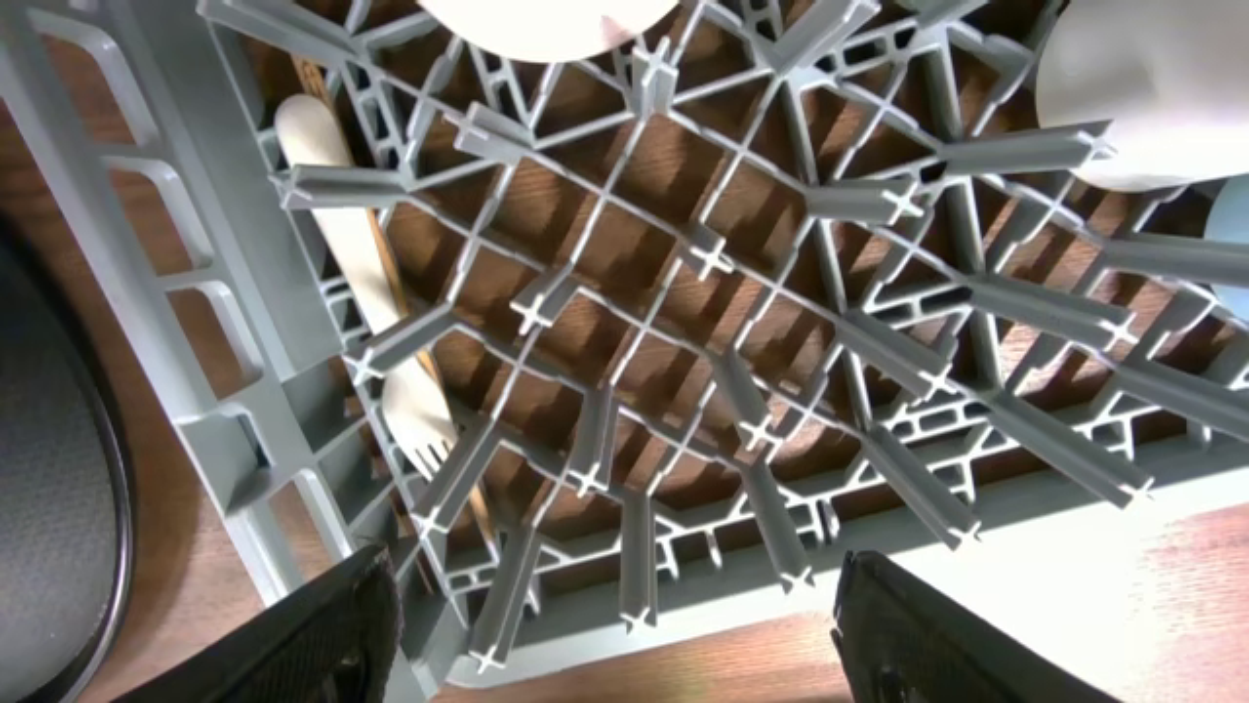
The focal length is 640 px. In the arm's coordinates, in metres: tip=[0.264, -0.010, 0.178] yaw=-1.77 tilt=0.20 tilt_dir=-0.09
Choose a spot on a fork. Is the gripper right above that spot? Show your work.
Fork: at (371, 254)
Going straight down, the gripper lands at: (629, 339)
Error right in the picture ≈ -0.099 m
Error up in the picture ≈ 0.036 m
Picture right, in the arm's axes = (cos(yaw), sin(yaw)) = (cos(-1.77), sin(-1.77)) = (-0.198, -0.980)
Picture up, in the arm's axes = (-sin(yaw), cos(yaw)) = (0.980, -0.198)
Move = error right * picture right + error up * picture up = -0.099 * (-0.198, -0.980) + 0.036 * (0.980, -0.198) = (0.055, 0.090) m
Goal = tip + move = (0.264, -0.010) + (0.055, 0.090) = (0.319, 0.080) m
Distance to move = sqrt(0.055^2 + 0.090^2) = 0.105 m
Lined up (within 0.02 m)? 0.105 >= 0.02, so no
